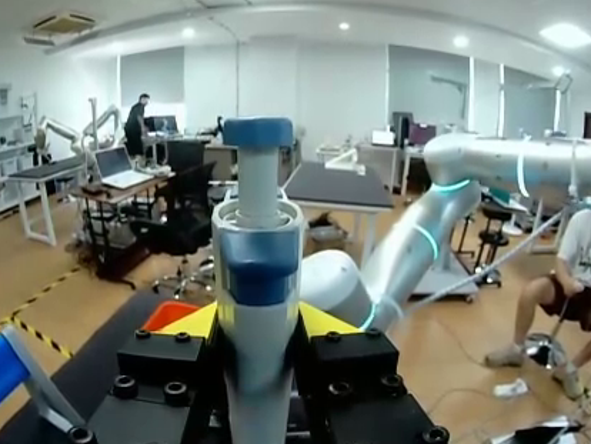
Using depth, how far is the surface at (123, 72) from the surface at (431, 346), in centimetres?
Estimated: 665.2 centimetres.
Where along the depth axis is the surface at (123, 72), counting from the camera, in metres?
I'd say 4.925 metres.
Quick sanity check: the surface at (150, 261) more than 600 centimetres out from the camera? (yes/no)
no
